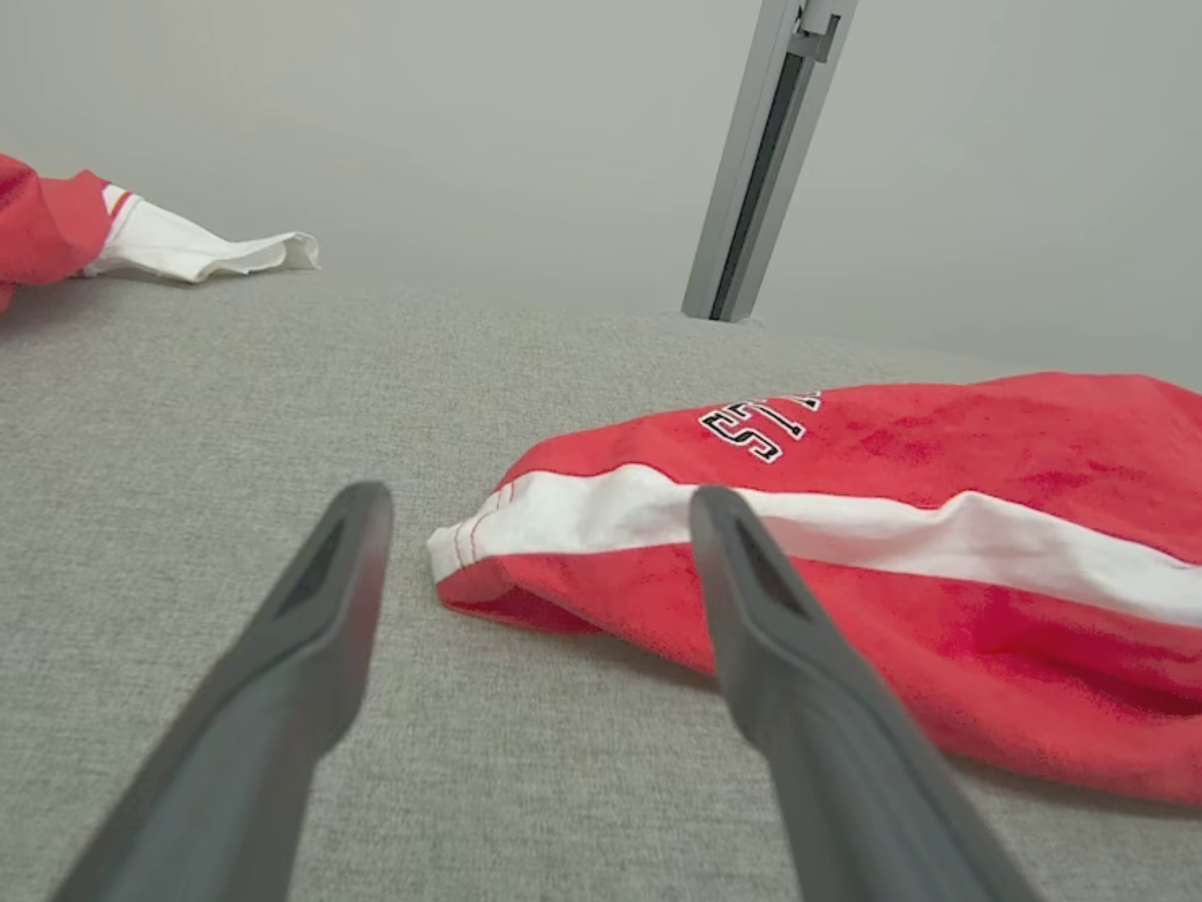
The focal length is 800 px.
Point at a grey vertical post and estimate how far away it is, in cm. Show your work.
Location: (788, 90)
Endpoints: (740, 88), (819, 113)
Apparent span = sqrt((819 - 740)^2 + (113 - 88)^2) = 83 px
True span: about 7.2 cm
Distance = focal length * true span / apparent span = 800 * 7.2 / 83 = 69.4 cm
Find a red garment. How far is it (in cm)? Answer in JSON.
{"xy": [1163, 618], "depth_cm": 20.8}
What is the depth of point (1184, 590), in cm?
21.3
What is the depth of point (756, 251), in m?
0.730
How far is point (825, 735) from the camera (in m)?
0.069
